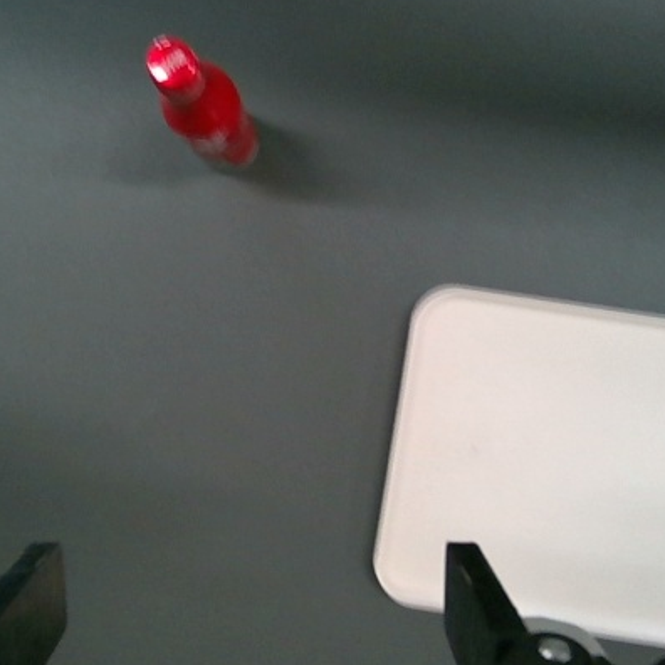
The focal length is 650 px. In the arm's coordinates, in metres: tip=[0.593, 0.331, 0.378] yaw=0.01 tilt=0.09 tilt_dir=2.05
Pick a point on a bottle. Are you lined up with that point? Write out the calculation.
Bottle: pixel (204, 111)
Spot straight below the gripper: (298, 372)
Offset right in the image: about -0.050 m
Offset up in the image: about 0.178 m
Image right, in the arm's axes = (cos(yaw), sin(yaw)) = (cos(0.01), sin(0.01)) = (1.000, 0.010)
Image up, in the arm's axes = (-sin(yaw), cos(yaw)) = (-0.010, 1.000)
Move = offset right * image right + offset up * image up = -0.050 * (1.000, 0.010) + 0.178 * (-0.010, 1.000) = (-0.052, 0.177) m
Goal = tip + move = (0.593, 0.331) + (-0.052, 0.177) = (0.541, 0.508) m
Length of the move = sqrt((-0.052)^2 + 0.177^2) = 0.184 m
Lined up (within 0.02 m)? 0.184 >= 0.02, so no
